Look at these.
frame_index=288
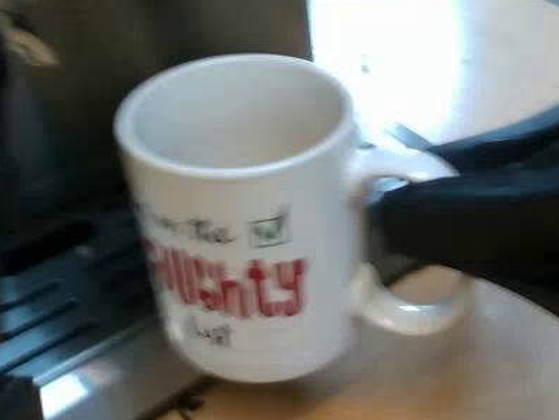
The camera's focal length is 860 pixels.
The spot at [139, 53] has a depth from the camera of 438 millimeters.
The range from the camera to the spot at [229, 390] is 416 millimeters.
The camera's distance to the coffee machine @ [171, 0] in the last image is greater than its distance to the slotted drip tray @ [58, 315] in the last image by 60 millimeters.
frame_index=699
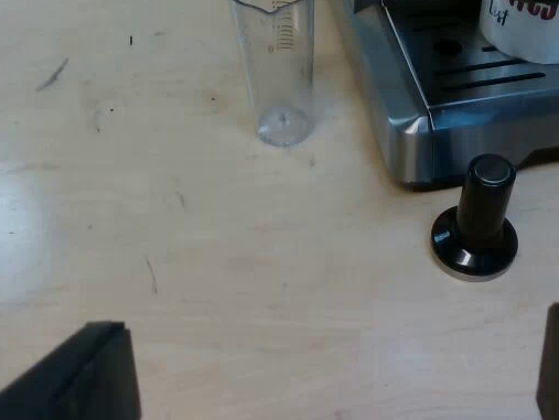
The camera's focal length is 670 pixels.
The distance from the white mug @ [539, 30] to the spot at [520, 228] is 118 millimeters.
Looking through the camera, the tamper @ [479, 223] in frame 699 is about 355 millimeters away.
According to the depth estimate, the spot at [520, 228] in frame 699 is 399 millimeters from the camera.
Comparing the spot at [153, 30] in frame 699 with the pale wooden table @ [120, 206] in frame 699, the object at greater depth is the spot at [153, 30] in frame 699.
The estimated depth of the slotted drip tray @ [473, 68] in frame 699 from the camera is 410 millimeters.
